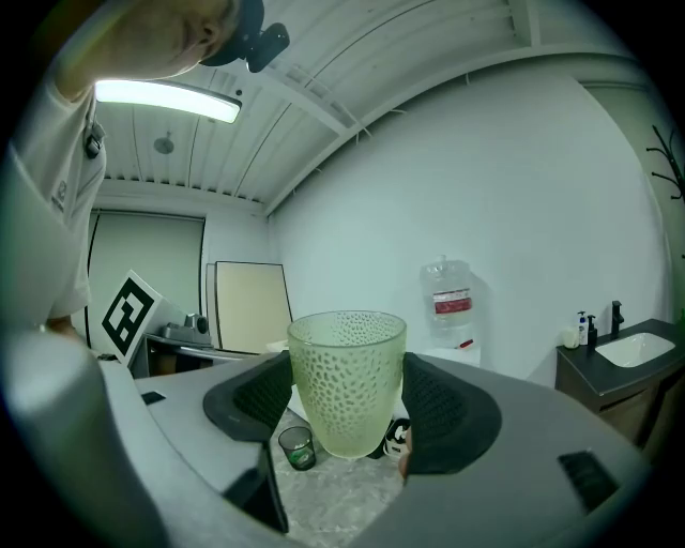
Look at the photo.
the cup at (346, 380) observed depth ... 7 centimeters
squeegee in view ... no
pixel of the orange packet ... orange packet not found
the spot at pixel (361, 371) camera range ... 7 centimeters
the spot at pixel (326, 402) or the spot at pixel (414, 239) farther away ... the spot at pixel (414, 239)
